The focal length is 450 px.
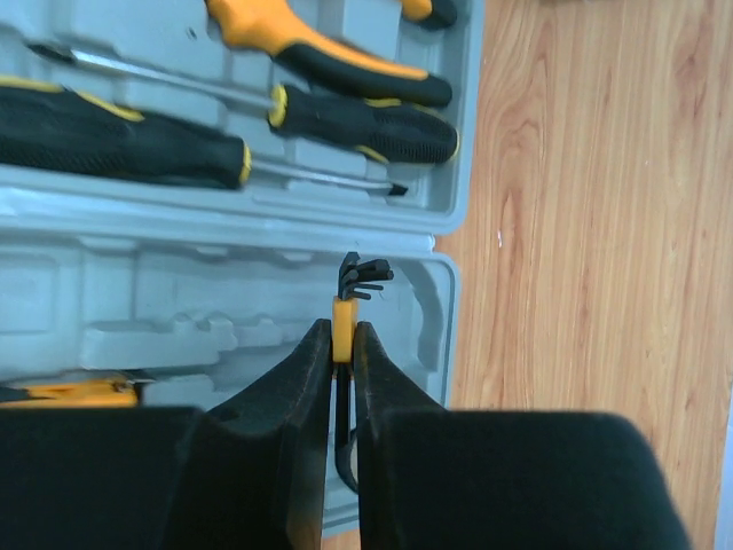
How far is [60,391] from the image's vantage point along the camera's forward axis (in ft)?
0.45

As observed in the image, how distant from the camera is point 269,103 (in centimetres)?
16.1

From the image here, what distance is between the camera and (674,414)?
0.38 m

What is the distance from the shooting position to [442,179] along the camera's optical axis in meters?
0.21

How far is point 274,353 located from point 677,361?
36.6 cm

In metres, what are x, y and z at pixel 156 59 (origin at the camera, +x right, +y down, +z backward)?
(-0.066, -0.068, -0.141)

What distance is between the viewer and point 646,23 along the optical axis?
313mm

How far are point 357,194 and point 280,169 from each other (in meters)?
0.04

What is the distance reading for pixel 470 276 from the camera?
0.24 metres

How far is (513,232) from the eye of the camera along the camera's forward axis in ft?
0.85

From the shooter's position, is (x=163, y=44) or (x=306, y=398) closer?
(x=306, y=398)

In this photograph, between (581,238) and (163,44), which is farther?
(581,238)

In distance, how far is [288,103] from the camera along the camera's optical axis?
159mm

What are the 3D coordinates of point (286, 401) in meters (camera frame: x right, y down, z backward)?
(-0.014, 0.023, -0.081)

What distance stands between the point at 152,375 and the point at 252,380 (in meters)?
0.04

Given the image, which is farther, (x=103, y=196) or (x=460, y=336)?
(x=460, y=336)

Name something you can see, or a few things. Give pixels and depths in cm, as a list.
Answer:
- small orange bit holder (340, 313): 12.4 cm

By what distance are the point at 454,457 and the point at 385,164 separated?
170 millimetres
